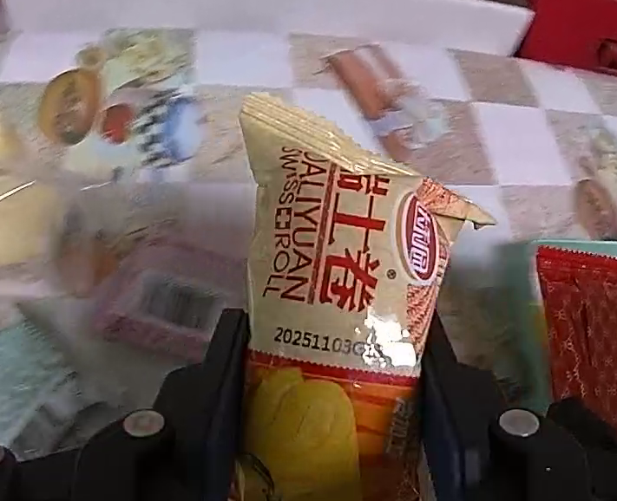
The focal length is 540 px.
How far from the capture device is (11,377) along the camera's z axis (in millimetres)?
183

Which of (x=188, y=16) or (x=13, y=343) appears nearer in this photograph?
(x=13, y=343)

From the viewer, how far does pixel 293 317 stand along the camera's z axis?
0.328 ft

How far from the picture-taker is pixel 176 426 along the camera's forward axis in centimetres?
8.3

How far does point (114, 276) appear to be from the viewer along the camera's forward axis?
0.726 ft

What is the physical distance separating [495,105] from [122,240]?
0.845 feet

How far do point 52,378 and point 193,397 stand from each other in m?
0.129

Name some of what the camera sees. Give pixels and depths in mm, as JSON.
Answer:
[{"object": "Swiss roll bag", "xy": [341, 286], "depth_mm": 100}]

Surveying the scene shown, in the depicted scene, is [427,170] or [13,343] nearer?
[13,343]

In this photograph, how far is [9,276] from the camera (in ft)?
0.754

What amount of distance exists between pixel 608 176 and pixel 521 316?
0.513 feet

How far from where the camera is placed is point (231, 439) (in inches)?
3.64

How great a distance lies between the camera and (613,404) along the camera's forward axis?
0.545ft

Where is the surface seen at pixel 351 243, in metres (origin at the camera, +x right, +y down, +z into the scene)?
(0.008, -0.001, 0.101)

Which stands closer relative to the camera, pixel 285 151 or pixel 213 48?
pixel 285 151

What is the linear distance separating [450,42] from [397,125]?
11.8cm

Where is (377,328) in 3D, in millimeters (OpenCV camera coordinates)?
(13, 15, 99)

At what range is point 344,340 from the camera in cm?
9.8
